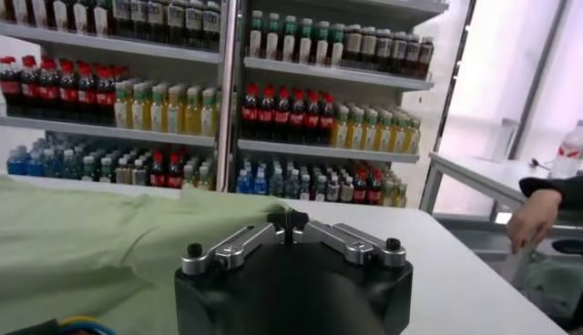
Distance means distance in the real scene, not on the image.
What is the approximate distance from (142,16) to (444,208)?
2.181 meters

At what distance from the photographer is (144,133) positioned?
127.3 centimetres

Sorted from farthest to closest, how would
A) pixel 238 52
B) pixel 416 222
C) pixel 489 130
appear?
pixel 489 130 > pixel 238 52 > pixel 416 222

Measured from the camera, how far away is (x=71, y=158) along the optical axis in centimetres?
129.0

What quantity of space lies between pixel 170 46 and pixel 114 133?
434 mm

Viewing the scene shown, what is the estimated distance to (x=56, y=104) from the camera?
1.238m

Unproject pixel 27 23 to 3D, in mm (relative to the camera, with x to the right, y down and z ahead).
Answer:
(-1048, -571, 1167)

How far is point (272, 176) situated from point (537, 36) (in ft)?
6.295

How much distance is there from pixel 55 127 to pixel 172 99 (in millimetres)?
476

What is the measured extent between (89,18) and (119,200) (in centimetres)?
111.1

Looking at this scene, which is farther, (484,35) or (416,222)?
(484,35)

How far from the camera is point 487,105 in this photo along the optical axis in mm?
1982

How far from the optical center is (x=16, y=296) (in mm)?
297

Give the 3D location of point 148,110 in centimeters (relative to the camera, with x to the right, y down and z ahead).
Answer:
(-63.9, -25.3, 129.5)

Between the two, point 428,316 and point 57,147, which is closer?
point 428,316

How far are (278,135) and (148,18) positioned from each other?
2.369 ft

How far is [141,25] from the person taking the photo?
48.10 inches

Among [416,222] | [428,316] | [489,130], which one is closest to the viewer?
[428,316]

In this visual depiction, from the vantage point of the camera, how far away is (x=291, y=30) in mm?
1297

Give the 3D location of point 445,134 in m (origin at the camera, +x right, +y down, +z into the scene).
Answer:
(1.028, -0.234, 2.019)

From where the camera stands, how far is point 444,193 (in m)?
2.138

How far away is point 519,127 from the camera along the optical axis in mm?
2017

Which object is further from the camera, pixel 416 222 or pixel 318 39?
pixel 318 39
